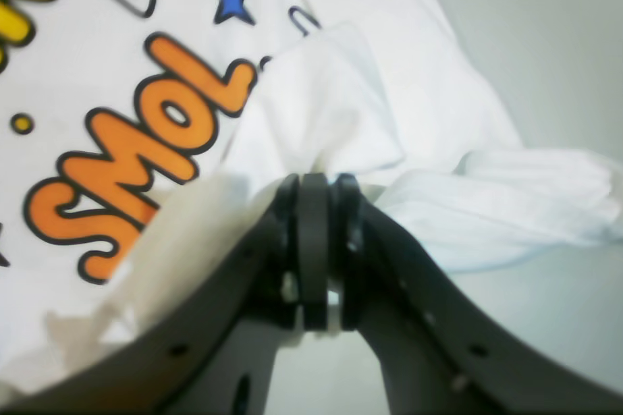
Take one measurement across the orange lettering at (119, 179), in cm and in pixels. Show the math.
Real size ≈ 4.4 cm
Edges: (104, 205), (147, 135)
Size in pixels = √((147 - 104)² + (205 - 135)²) = 82 px
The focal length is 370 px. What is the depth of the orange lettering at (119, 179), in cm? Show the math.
Distance = focal length × real size / size in pixels = 370 × 4.4 / 82 = 19.9 cm
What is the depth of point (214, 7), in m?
0.197
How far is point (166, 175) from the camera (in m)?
0.200
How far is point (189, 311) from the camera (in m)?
0.068
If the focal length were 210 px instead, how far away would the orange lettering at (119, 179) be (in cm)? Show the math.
Distance = focal length × real size / size in pixels = 210 × 4.4 / 82 = 11.3 cm
